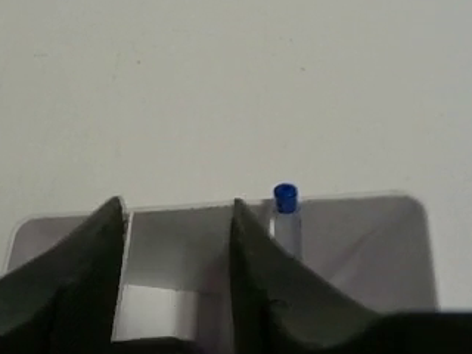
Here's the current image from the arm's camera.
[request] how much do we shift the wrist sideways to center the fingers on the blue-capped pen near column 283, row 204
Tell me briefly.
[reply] About 0.035 meters to the right.
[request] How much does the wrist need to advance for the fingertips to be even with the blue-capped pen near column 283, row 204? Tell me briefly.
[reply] 0.029 meters ahead.
